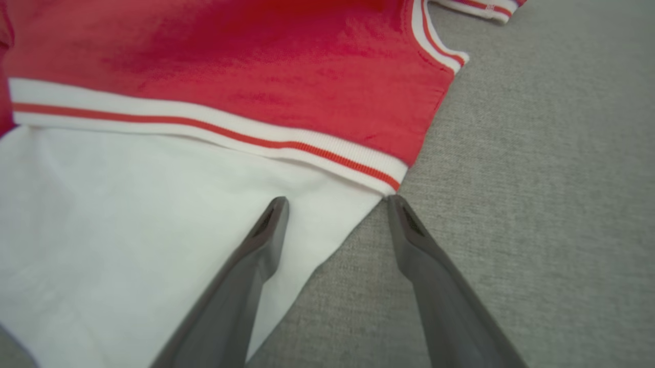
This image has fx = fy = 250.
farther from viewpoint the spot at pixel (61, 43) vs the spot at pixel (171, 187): spot at pixel (61, 43)
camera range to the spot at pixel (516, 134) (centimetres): 12.2
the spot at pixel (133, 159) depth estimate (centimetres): 10.5
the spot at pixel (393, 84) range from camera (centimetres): 12.6
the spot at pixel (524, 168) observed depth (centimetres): 11.3
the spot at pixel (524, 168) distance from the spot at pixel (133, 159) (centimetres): 17.2
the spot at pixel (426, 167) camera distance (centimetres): 11.0
